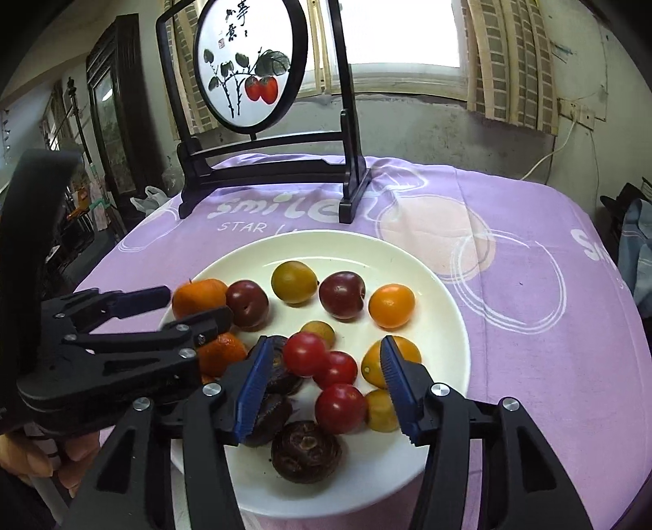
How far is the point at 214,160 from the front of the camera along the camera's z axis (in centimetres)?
107.5

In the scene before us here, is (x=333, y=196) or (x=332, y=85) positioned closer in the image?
(x=333, y=196)

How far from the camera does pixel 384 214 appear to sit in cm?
33.0

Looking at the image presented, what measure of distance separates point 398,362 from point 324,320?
0.124 meters

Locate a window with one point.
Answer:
(403,36)

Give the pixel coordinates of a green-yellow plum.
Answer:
(294, 281)

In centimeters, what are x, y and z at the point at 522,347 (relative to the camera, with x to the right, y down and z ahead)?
(16.7, 6.0, 16.1)

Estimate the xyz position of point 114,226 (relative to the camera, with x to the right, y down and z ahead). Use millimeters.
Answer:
(-1558, -380, 1321)

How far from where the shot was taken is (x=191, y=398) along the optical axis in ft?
0.217

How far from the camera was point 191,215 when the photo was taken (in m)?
0.431

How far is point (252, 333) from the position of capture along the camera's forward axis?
0.214 metres

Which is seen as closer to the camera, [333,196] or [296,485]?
[296,485]

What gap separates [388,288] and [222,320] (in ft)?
0.405

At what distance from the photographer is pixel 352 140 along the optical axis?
0.315m

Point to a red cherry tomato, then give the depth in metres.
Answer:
[306, 352], 0.143 metres

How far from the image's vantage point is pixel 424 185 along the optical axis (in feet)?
1.205

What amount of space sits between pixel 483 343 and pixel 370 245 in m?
0.141

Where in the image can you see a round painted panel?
[244,65]

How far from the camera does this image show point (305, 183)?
15.45 inches

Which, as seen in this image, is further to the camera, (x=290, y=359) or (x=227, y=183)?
(x=227, y=183)

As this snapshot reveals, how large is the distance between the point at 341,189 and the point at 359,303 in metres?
0.268
